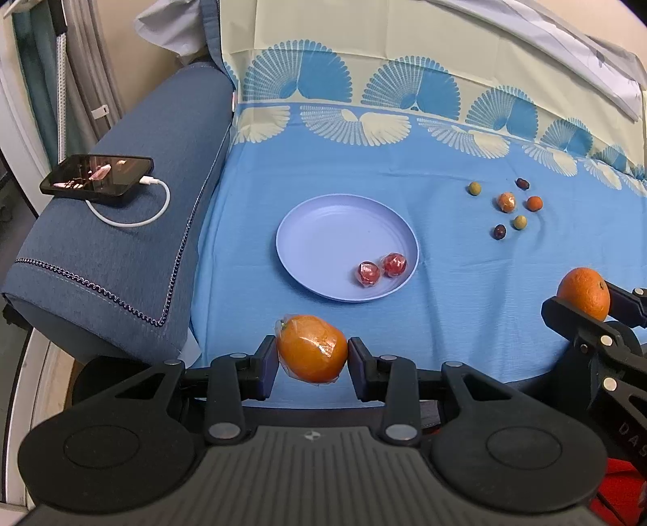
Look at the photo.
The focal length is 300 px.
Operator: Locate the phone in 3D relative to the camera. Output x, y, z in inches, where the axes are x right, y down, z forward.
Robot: (-9.2, -4.0, 10.5)
